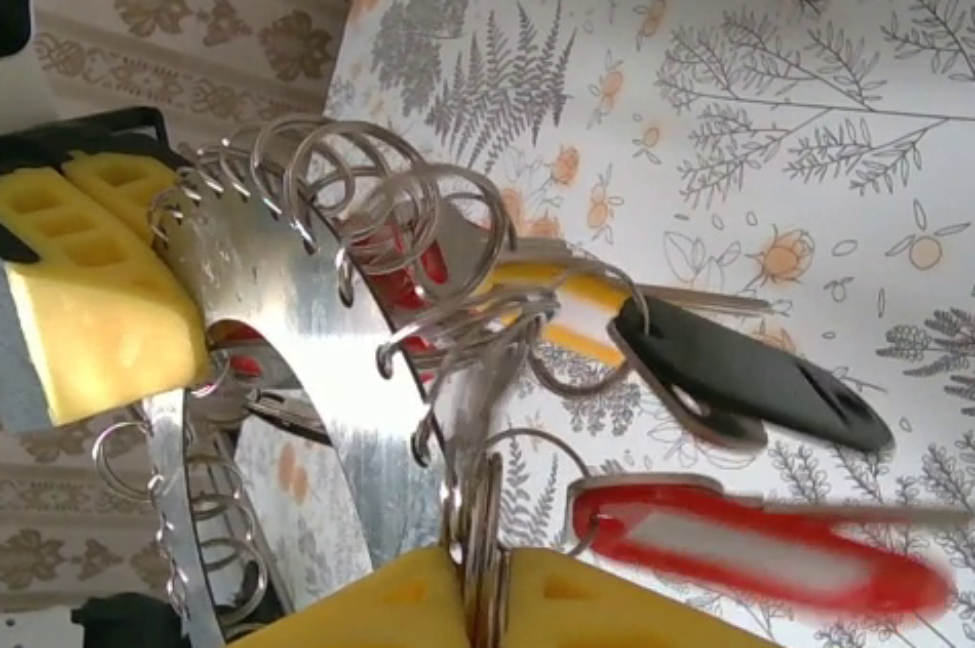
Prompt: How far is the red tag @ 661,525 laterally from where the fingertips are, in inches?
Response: right: 1.0

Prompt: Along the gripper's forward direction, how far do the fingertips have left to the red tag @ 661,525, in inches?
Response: 0.6

